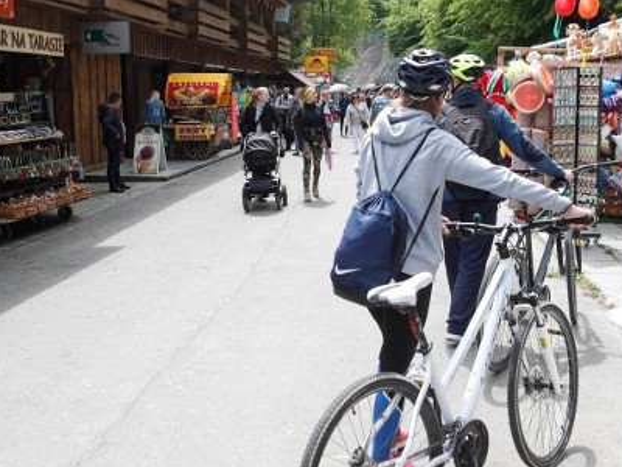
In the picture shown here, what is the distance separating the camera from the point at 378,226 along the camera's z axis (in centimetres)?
344

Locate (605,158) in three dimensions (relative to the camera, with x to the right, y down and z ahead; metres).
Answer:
(3.98, -1.02, 11.92)

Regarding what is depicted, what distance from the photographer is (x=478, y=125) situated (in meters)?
5.86

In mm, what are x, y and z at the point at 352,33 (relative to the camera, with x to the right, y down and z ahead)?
(3160, -15353, 67238)

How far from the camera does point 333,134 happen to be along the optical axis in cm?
3997

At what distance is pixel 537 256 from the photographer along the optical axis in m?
9.76

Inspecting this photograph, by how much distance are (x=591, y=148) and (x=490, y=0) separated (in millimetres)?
20471

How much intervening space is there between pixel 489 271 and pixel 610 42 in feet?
26.1

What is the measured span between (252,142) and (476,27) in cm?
2207

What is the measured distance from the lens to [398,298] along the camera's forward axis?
3049mm

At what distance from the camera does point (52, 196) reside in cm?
1209

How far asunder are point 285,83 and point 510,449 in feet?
167

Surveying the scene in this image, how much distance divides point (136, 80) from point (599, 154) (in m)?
16.0

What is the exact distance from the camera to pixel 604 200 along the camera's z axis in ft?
39.3

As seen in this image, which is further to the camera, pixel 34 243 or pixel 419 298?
pixel 34 243

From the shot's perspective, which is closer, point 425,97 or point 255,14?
point 425,97

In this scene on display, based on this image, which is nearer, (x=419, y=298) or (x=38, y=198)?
(x=419, y=298)

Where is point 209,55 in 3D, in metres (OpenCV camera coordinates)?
(-3.64, -6.35, 31.14)

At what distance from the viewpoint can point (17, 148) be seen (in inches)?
463

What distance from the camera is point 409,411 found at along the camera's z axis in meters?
3.26

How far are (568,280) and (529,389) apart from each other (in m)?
2.67

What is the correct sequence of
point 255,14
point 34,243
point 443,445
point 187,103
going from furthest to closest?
point 255,14
point 187,103
point 34,243
point 443,445

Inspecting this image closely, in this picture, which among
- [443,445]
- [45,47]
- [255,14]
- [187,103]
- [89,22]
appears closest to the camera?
[443,445]
